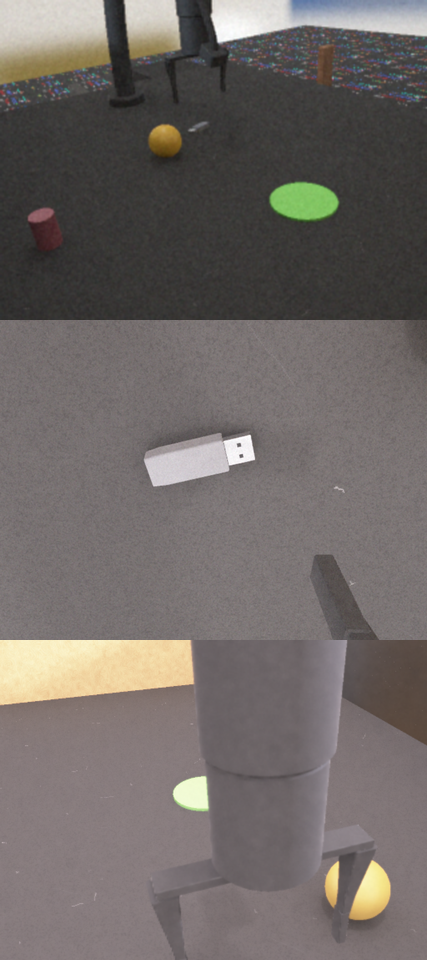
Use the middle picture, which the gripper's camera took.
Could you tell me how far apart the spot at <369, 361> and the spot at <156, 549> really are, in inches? ~5.2 inches
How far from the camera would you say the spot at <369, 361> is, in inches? 5.5 inches.
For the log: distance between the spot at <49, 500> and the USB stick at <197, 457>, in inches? About 3.0 inches, straight-line.
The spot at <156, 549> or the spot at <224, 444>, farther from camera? Probably the spot at <156, 549>.
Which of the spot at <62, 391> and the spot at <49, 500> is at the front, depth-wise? The spot at <62, 391> is the nearer one.
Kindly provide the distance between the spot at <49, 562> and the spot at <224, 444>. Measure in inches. Looks like 4.6 inches.
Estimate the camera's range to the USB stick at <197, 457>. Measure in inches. Around 5.8 inches.
